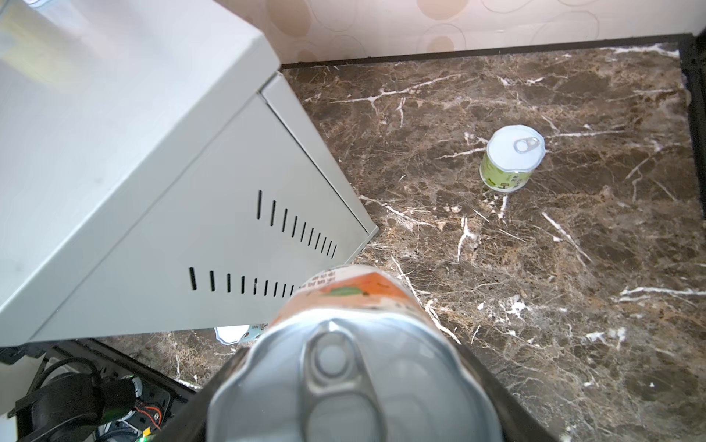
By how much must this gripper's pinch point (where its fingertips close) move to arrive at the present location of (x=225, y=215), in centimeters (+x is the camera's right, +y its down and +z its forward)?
(-9.4, -5.2, 9.0)

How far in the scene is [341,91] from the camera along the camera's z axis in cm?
57.3

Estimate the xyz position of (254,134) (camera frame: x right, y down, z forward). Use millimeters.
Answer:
(-64, -51, 161)

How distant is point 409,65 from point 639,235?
47.7 cm

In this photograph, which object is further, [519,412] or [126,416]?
[126,416]

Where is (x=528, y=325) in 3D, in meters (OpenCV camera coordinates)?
(0.246, 0.141, 0.345)

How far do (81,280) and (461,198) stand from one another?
1.464 ft

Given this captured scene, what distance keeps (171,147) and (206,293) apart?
0.14m

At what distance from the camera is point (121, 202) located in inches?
5.10

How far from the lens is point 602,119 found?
0.40 m

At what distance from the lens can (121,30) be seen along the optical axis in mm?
176

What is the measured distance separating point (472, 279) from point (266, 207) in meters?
0.33

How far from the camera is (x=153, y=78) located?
14.4cm

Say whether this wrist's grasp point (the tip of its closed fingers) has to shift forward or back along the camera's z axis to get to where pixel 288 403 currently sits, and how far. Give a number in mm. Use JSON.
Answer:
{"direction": "back", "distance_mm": 32}

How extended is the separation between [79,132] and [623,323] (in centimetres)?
57.0

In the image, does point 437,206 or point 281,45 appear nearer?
point 437,206

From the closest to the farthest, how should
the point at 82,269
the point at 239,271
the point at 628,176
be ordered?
the point at 82,269 < the point at 239,271 < the point at 628,176

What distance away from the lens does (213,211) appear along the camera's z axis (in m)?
0.17

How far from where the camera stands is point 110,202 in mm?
126

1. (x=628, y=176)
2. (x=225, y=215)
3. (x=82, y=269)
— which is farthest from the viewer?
(x=628, y=176)

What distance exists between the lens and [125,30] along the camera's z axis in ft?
0.57

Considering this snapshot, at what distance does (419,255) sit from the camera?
41.4cm

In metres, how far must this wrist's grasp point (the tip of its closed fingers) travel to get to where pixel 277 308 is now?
0.28

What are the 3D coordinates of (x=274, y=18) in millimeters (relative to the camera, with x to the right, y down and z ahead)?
(-184, -441, 583)

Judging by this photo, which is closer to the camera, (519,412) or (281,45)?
(519,412)

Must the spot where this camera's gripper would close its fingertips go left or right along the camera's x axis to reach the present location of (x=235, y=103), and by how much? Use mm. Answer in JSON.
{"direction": "left", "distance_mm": 66}

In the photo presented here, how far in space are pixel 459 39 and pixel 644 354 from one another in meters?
0.57
